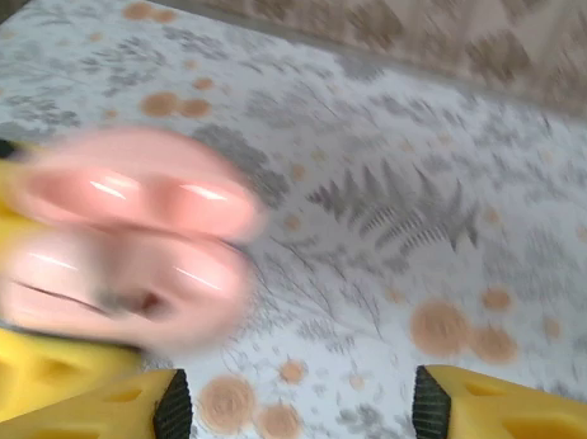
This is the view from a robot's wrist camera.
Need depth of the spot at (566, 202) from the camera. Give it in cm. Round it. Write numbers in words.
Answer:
forty-five centimetres
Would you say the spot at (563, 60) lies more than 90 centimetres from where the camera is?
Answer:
no
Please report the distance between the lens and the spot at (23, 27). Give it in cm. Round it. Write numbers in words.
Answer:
sixty-three centimetres
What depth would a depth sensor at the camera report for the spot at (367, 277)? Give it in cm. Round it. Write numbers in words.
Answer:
forty-two centimetres
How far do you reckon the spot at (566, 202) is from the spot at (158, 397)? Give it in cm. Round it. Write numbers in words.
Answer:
forty-six centimetres
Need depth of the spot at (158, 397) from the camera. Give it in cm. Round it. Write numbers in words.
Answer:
eight centimetres
